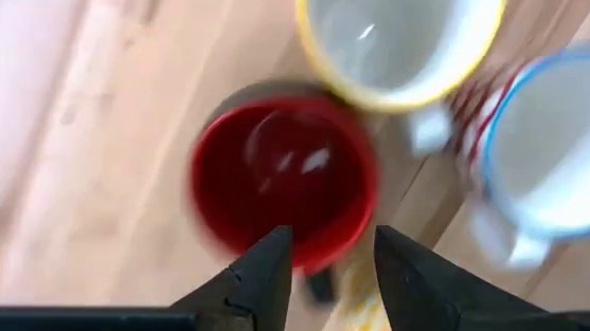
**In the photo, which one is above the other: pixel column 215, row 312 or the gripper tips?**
the gripper tips

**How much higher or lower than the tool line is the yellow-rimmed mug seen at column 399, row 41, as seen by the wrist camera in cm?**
up 6.6 cm

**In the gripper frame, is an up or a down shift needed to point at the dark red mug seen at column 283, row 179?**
down

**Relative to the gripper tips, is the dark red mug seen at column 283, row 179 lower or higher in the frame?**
higher

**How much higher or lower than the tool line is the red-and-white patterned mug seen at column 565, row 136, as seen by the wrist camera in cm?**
up 1.8 cm

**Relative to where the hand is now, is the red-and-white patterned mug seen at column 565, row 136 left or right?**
right

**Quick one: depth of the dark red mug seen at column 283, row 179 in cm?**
26.0 cm

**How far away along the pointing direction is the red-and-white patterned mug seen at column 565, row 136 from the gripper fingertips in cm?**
7.5 cm

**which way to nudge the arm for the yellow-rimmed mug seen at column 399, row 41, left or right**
right

